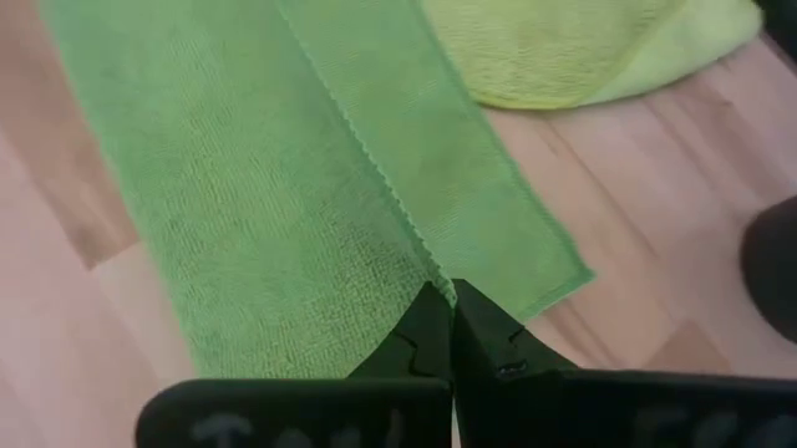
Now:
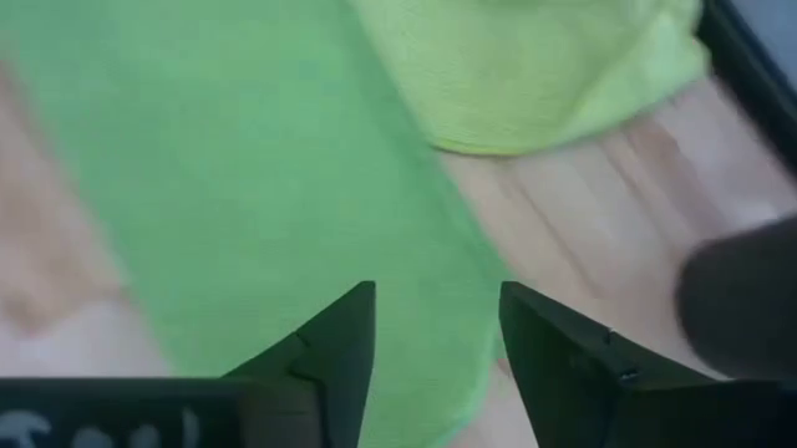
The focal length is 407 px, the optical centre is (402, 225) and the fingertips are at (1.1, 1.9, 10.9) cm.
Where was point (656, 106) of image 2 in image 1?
[707, 66]
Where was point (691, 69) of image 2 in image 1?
[745, 28]
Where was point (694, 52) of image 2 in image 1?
[748, 9]
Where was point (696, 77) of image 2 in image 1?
[749, 38]
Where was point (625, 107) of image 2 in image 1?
[674, 66]
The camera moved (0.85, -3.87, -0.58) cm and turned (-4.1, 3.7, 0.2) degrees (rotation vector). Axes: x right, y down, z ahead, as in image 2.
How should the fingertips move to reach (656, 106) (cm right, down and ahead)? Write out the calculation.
Same point in image 1: (707, 66)
Lens distortion: small
Without the rotation = (707, 66) rotated by (4.1, -3.7, -0.2) degrees = (676, 39)
Shift in y = 39 − 106 = -67 px
Pixels from centre = 39 − 225 = -186 px
Depth = (focal length × move down − pixels from centre × move ahead) ÷ shift = (407 × (-3.87) − (-186) × (-0.58)) ÷ (-67) = (-1575.09 − 107.88) ÷ (-67) = -1682.97 ÷ (-67) = 25.1 cm
Right of the camera ≈ 15.9 cm
Down from the camera ≈ -7.5 cm
From the fingertips = (right, down, depth) − fingertips = (15.9, -7.5, 25.1) − (1.1, 1.9, 10.9) = (14.8, -9.4, 14.2) cm
Would the fingertips close on that exact spot? no
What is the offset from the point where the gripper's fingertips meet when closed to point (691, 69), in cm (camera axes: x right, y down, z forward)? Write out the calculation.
Same point in image 1: (745, 28)
Lens distortion: small
Without the rotation = (745, 28) rotated by (4.1, -3.7, -0.2) degrees = (713, 1)
Shift in y = 1 − 69 = -68 px
Pixels from centre = 1 − 225 = -224 px
Depth = (focal length × move down − pixels from centre × move ahead) ÷ shift = (407 × (-3.87) − (-224) × (-0.58)) ÷ (-68) = (-1575.09 − 129.92) ÷ (-68) = -1705.01 ÷ (-68) = 25.1 cm
Right of the camera ≈ 18.1 cm
Down from the camera ≈ -9.8 cm
From the fingertips = (right, down, depth) − fingertips = (18.1, -9.8, 25.1) − (1.1, 1.9, 10.9) = (17.0, -11.7, 14.2) cm
Would the fingertips close on that exact spot? no
